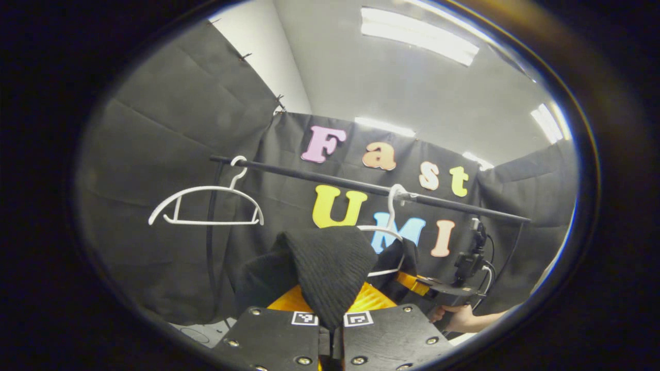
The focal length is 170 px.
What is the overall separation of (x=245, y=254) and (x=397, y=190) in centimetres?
101.5

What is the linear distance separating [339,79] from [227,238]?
10.074 feet

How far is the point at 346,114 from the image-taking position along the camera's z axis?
3.31 m

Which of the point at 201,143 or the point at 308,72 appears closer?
the point at 201,143

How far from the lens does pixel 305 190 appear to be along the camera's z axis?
41.82 inches

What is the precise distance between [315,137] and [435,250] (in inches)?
53.17

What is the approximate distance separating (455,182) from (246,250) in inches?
65.00

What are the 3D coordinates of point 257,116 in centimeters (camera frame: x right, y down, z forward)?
(-61.4, -69.8, 119.0)

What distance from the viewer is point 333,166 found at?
1187 millimetres

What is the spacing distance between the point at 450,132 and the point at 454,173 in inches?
89.53

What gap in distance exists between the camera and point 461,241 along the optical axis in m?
0.88

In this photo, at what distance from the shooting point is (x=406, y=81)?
6.068 ft

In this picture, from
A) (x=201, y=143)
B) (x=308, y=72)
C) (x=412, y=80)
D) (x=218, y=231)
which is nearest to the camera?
(x=201, y=143)

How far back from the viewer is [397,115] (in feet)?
9.06

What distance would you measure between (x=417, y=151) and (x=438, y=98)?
73.61 inches

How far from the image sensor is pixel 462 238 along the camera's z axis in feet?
2.89

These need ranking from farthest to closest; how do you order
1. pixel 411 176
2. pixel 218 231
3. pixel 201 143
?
pixel 411 176, pixel 218 231, pixel 201 143

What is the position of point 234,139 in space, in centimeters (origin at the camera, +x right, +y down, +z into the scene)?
(-67.8, -40.1, 99.5)

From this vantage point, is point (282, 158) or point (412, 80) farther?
point (412, 80)

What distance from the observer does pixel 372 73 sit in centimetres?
196.9

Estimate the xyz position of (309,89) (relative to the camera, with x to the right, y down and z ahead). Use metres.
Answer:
(-0.404, -2.303, 2.805)

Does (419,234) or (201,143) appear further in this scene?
(419,234)

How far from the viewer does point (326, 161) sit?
1208 millimetres
